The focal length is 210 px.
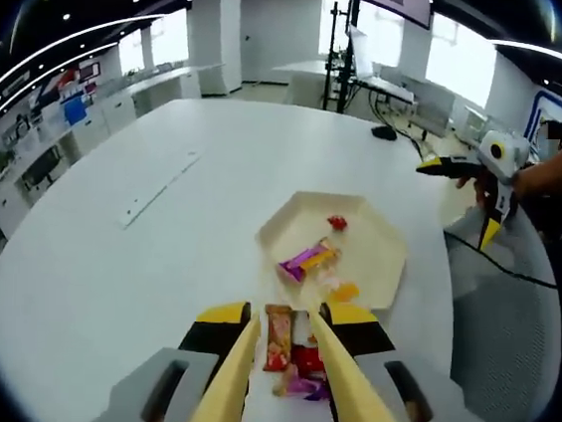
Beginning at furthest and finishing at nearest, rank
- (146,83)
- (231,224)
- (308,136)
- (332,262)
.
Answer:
(146,83)
(308,136)
(231,224)
(332,262)

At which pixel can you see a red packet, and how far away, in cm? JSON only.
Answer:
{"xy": [336, 223], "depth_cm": 30.6}

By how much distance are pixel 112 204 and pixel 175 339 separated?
13.55 inches

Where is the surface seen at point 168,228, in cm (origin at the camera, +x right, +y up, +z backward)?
(-19.3, -2.9, -32.3)

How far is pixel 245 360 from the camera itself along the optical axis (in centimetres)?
6.1

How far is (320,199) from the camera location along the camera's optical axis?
34.5 centimetres

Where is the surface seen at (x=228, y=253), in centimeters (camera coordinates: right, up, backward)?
(-7.7, -6.1, -29.5)

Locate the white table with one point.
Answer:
[106, 270]

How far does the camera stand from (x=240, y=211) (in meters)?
0.356

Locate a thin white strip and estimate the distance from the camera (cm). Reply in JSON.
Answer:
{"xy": [161, 186], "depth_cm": 40.2}

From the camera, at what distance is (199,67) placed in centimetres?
280.8

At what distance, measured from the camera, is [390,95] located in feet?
2.116

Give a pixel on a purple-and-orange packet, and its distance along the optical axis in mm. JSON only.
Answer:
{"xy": [306, 260], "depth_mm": 259}

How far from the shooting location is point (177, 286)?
0.252 meters

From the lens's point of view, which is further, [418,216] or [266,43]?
[266,43]

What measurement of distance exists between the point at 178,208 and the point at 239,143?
26.0 cm

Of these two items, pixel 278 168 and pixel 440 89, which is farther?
pixel 440 89

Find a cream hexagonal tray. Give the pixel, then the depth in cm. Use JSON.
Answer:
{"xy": [375, 232], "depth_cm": 31.4}

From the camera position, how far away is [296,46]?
11.234ft

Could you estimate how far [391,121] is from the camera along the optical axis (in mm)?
2856

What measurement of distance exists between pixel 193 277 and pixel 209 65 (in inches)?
157.99

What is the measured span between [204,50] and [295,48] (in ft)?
6.196
